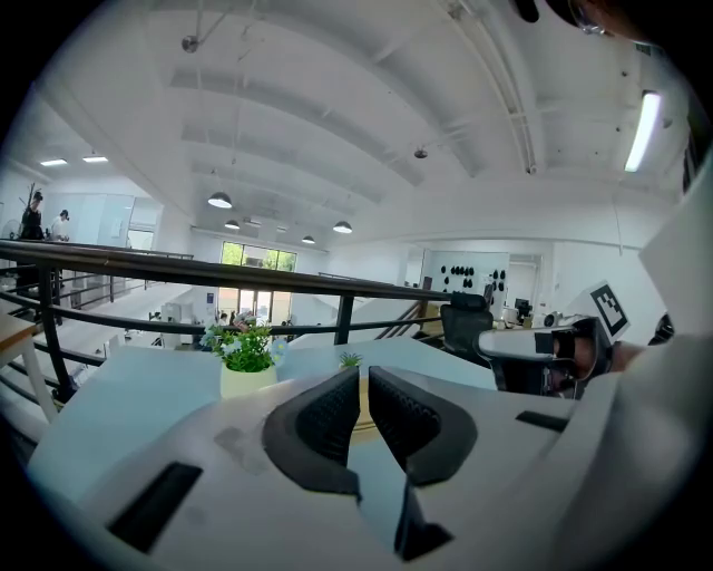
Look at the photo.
[request] Would you say pixel (414,400) or pixel (238,232) is farther from the camera?
[reply] pixel (238,232)
[request] How far back from the lens is pixel (306,351)?
[reply] 0.56 meters
[request] Please determine whether pixel (365,206) is closer to the camera than pixel (425,231). Write 1 for yes and 0 for no.
[reply] 0
[request] Pixel (451,261) is how far from the camera?
[reply] 4.95 meters
